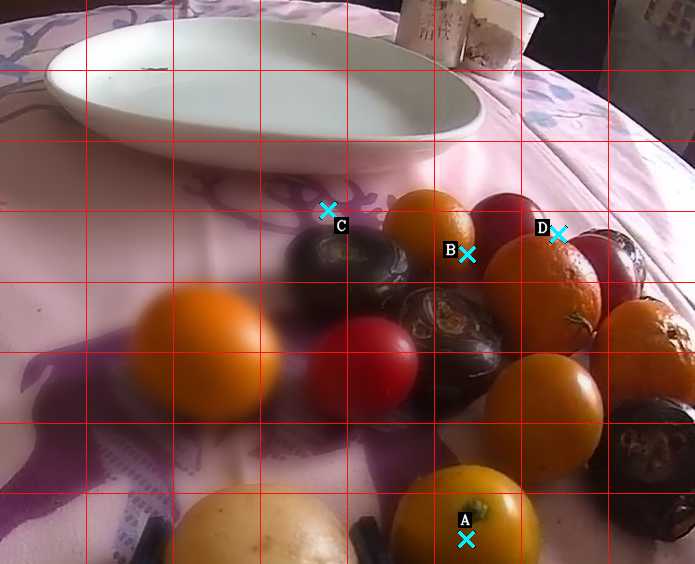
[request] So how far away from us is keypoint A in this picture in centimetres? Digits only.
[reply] 9.8
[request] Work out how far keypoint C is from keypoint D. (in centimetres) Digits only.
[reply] 13.0
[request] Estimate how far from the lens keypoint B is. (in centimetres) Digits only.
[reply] 20.1
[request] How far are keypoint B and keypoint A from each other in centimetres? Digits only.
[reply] 12.1
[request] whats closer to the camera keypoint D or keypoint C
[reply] keypoint C
